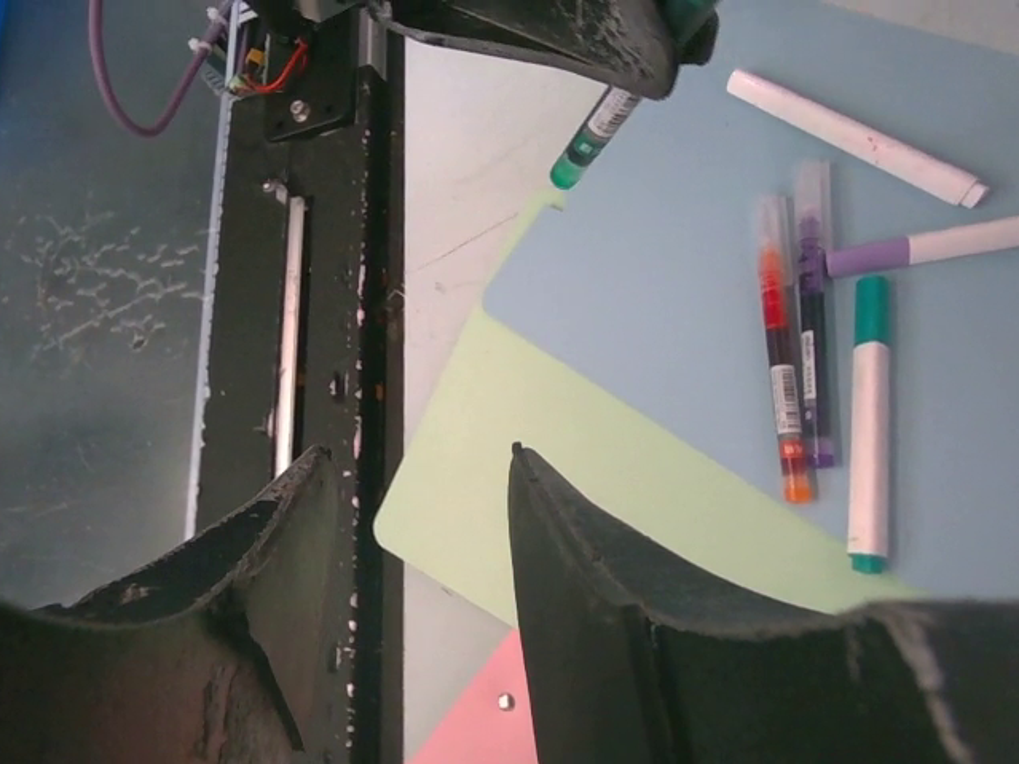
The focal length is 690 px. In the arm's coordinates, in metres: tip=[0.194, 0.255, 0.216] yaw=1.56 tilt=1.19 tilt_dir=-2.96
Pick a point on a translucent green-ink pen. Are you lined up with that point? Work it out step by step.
Translucent green-ink pen: pixel (594, 139)
Going straight down, the gripper lands at: (608, 515)
Gap right in the image ≈ 0.034 m (as if seen from straight overhead; perspective puts the point's pixel left of the landing spot)
Gap up in the image ≈ 0.098 m
Image right, in the arm's axes = (cos(yaw), sin(yaw)) = (cos(1.56), sin(1.56)) = (0.011, 1.000)
Image up, in the arm's axes = (-sin(yaw), cos(yaw)) = (-1.000, 0.011)
Move = gap right × image right + gap up × image up = 0.034 × (0.011, 1.000) + 0.098 × (-1.000, 0.011) = (-0.098, 0.035) m
Target = tip + move = (0.194, 0.255) + (-0.098, 0.035) = (0.096, 0.290) m
Length of the move = √((-0.098)² + 0.035²) = 0.104 m
Lined up (within 0.02 m)? 0.104 ≥ 0.02, so no
